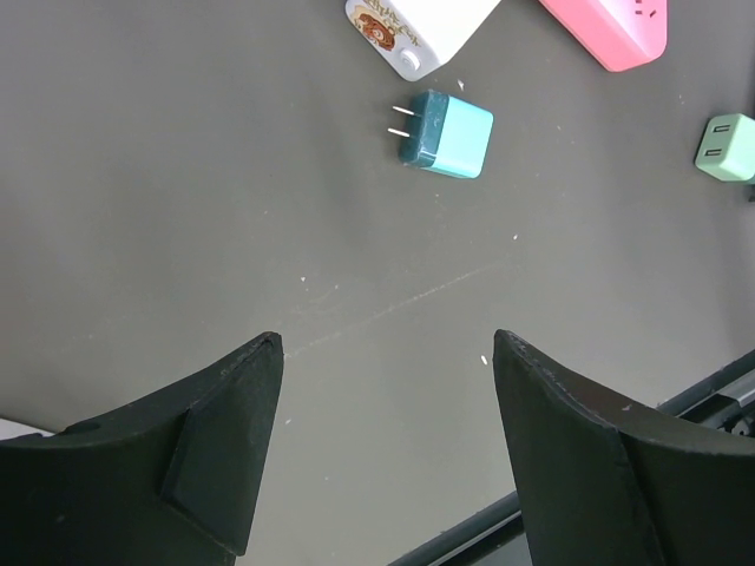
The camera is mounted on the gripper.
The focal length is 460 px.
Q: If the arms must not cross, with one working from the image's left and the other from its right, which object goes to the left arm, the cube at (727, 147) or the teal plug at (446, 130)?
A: The teal plug.
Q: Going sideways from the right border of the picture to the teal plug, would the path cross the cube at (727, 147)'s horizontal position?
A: Yes.
